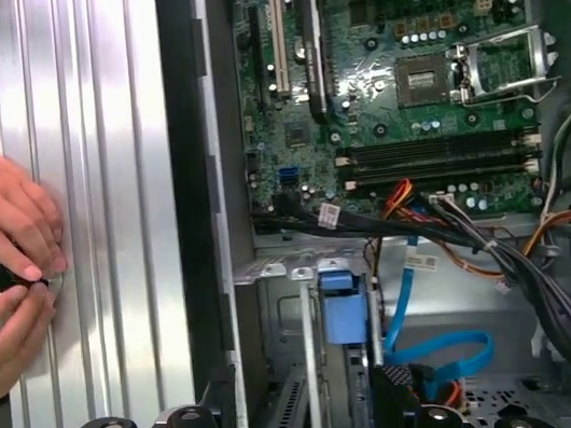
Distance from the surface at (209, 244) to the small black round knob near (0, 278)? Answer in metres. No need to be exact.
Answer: My estimate is 0.28 m.
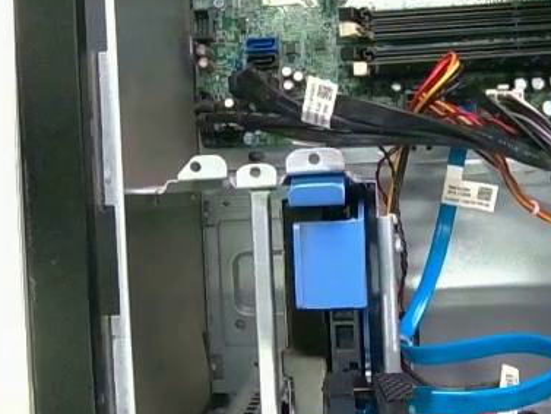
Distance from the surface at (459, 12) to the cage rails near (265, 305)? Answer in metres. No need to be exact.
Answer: My estimate is 0.20 m.
